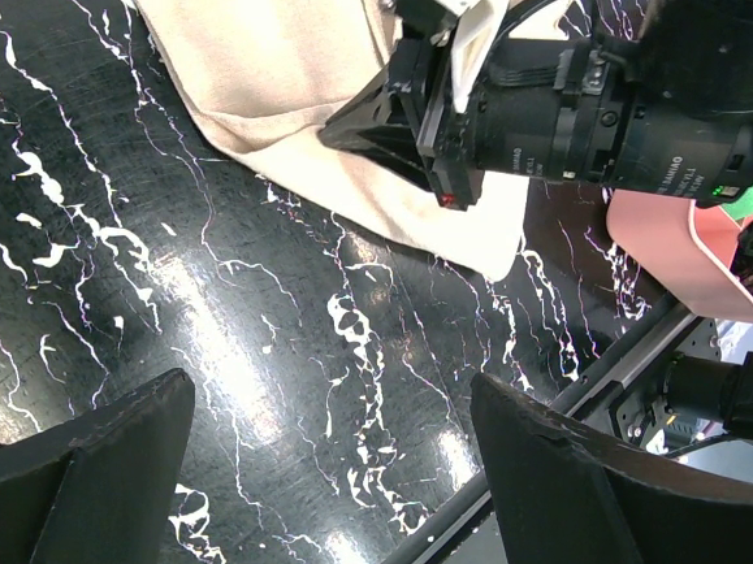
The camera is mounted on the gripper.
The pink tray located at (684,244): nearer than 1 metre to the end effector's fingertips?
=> yes
